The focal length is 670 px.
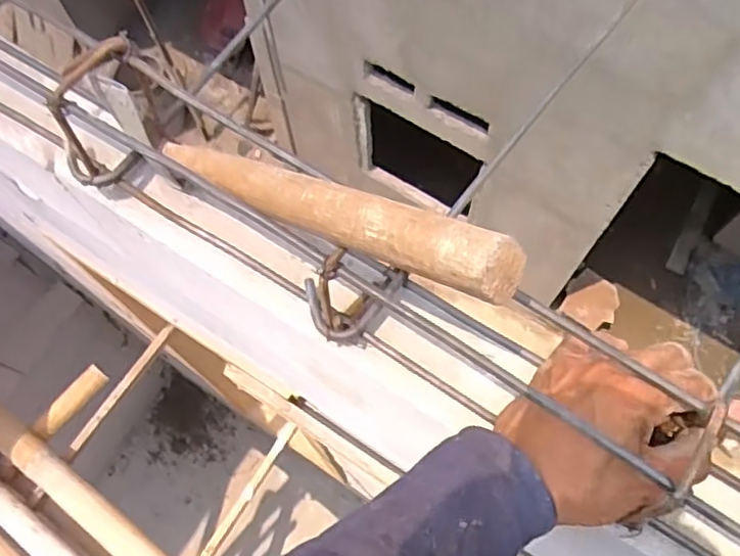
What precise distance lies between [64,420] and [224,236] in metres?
1.061

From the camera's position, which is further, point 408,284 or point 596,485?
point 408,284

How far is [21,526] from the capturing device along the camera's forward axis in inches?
49.04

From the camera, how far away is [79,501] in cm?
128.7

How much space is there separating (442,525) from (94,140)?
0.388m

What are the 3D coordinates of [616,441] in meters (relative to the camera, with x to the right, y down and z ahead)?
(0.130, 0.086, 0.351)

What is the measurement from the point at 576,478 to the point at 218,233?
29.1cm

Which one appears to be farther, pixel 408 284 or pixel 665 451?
pixel 408 284

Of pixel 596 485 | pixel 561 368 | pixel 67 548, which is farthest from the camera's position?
pixel 67 548

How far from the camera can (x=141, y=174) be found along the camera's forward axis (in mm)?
510

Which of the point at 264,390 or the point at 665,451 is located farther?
the point at 264,390

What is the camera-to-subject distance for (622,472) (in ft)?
1.148

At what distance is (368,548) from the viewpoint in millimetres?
315

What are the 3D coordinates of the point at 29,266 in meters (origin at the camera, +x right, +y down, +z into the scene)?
(-0.948, -0.033, 1.851)

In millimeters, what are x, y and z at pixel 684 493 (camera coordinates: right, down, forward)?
(153, 105, 324)

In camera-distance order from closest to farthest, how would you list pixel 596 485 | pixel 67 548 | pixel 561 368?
1. pixel 596 485
2. pixel 561 368
3. pixel 67 548

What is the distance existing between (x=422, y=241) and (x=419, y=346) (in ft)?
0.565

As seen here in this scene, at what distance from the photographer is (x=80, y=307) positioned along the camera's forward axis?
2227 millimetres

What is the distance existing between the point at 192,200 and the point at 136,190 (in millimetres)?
40

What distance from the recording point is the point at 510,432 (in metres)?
0.385

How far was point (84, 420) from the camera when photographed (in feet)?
4.532

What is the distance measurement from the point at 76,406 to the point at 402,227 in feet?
4.102

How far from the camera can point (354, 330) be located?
0.438 meters
